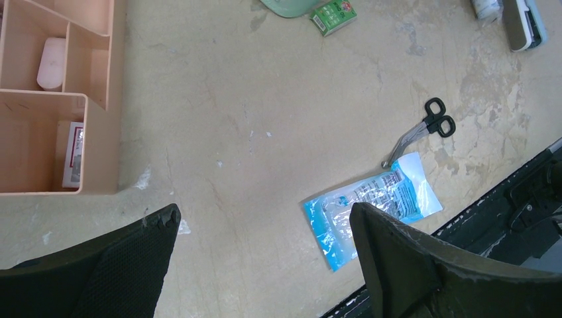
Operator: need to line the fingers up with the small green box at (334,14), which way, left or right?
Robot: right
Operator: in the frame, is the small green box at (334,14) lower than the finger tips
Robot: no
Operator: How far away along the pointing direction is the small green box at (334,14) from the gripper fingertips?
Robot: approx. 32.4 cm
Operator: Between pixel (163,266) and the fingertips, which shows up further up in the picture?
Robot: the fingertips
